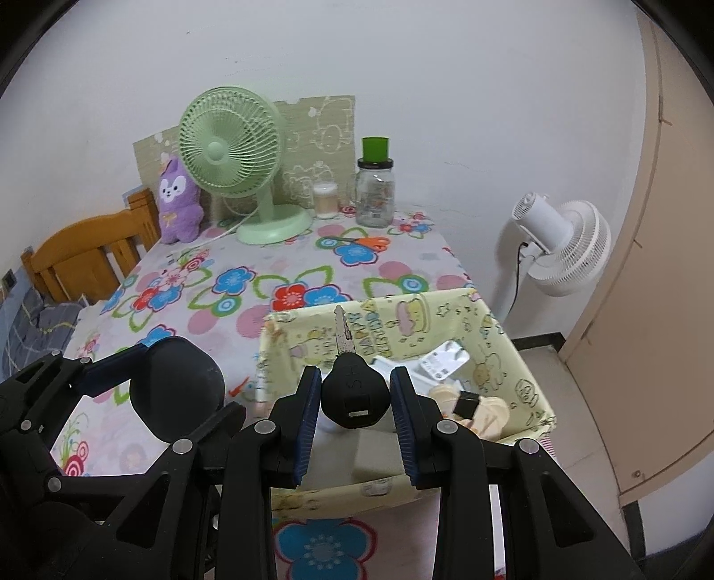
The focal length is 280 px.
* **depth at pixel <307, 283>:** 42.0 cm
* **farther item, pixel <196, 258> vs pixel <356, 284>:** Pixel <196, 258>
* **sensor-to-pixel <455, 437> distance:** 7.1 cm
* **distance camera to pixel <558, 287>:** 54.3 cm
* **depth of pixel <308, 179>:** 61.2 cm
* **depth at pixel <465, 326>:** 25.3 cm
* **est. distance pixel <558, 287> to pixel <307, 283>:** 59.0 cm
